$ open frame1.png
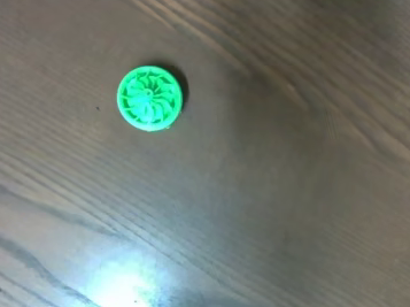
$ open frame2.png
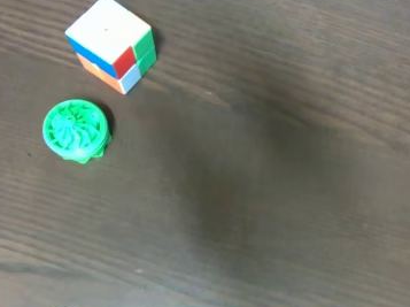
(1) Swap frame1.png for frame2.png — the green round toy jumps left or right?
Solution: left
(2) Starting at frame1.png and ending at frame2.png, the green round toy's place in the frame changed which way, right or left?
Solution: left
